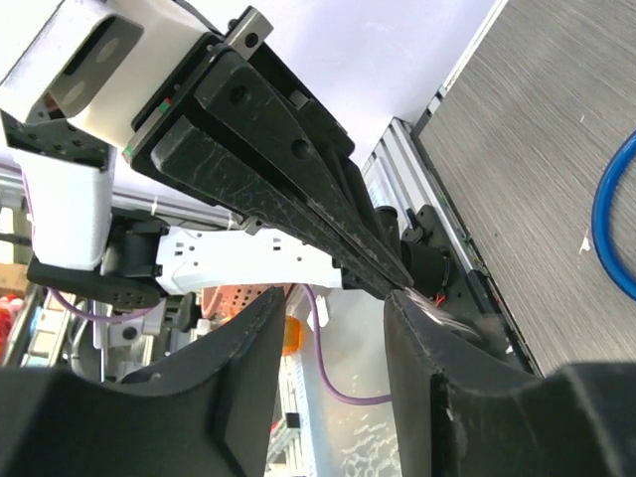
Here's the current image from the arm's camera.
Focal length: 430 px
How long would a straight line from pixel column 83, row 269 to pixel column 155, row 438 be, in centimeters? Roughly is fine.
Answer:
Straight line: 43 cm.
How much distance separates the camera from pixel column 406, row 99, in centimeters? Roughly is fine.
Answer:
Close to 70 cm.
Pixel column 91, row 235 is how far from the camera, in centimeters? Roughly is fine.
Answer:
The depth is 39 cm.
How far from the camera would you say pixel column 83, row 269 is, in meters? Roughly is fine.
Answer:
Estimated at 0.43 m.
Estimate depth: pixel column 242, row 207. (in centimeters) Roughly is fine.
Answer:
18 cm, roughly.
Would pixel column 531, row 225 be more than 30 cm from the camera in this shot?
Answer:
Yes
